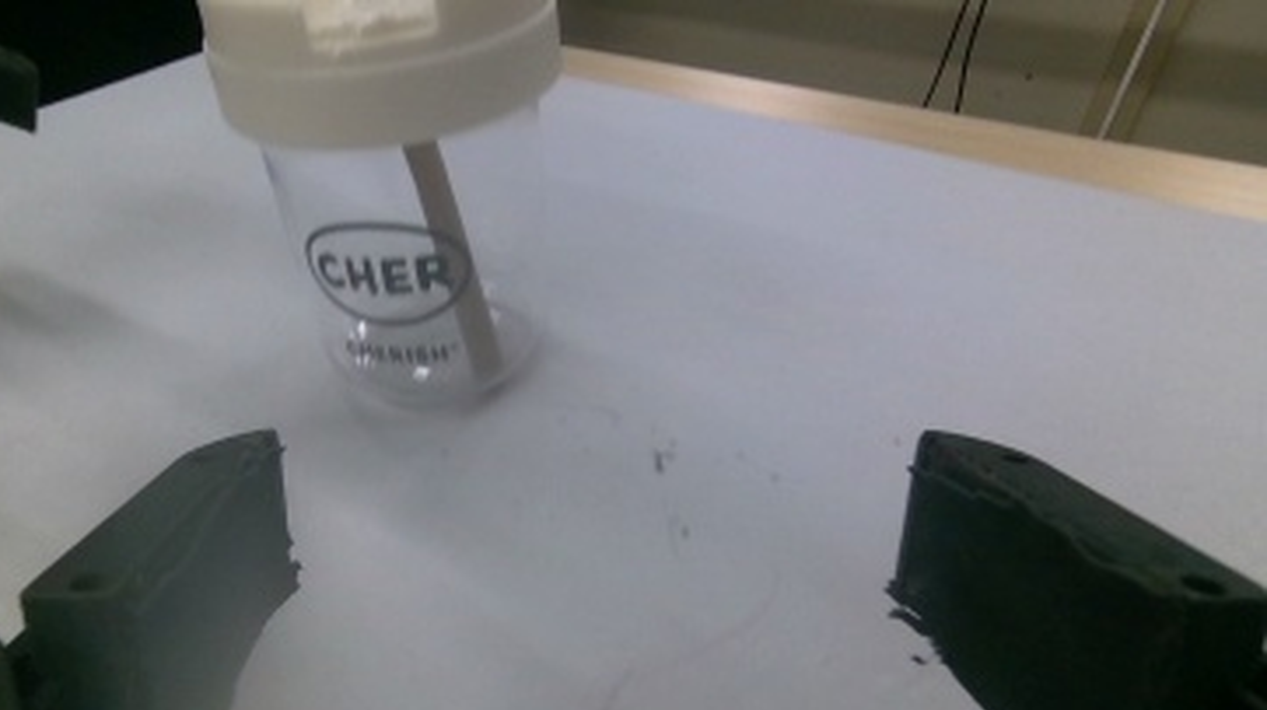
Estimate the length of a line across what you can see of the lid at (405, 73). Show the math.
Physical size ≈ 7.7 cm
Opposite edges: (211, 73), (558, 73)
Apparent size = 558 − 211 = 347 px
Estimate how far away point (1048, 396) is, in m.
0.213
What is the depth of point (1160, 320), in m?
0.235
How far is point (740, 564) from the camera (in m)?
0.178
